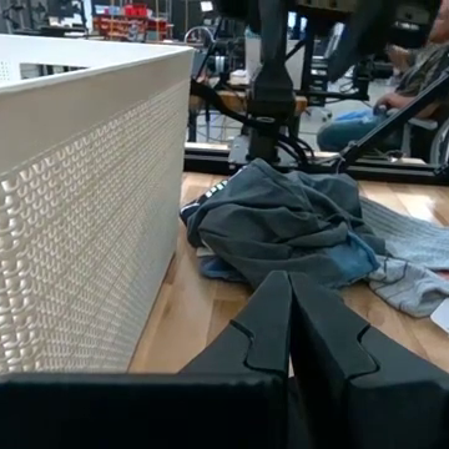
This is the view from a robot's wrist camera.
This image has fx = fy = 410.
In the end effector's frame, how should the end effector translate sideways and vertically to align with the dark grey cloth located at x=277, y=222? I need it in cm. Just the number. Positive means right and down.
[1.5, 7.9]
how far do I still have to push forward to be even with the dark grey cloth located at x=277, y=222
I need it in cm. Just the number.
28.9
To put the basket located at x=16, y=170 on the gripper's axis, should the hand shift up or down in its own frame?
up
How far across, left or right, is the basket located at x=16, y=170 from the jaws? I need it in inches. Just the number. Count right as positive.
-3.2
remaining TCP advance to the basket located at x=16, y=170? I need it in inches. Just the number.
1.0
